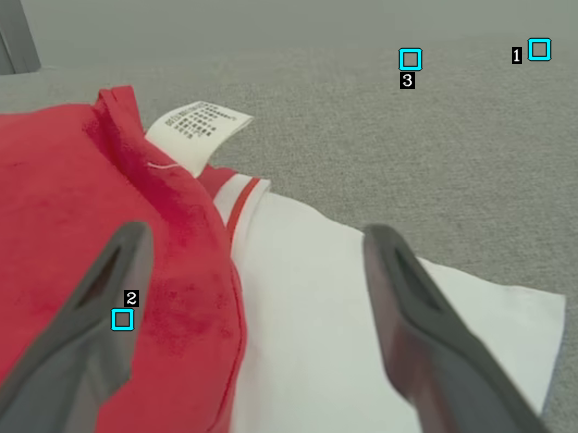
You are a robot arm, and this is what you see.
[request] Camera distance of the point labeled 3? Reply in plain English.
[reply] The camera is 36.1 centimetres from the point labeled 3.
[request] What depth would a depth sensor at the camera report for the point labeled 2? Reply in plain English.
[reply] Around 8.6 centimetres.
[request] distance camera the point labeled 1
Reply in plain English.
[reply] 38.1 centimetres, roughly.
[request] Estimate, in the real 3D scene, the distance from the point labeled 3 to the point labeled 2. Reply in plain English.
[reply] The distance is about 31.9 centimetres.
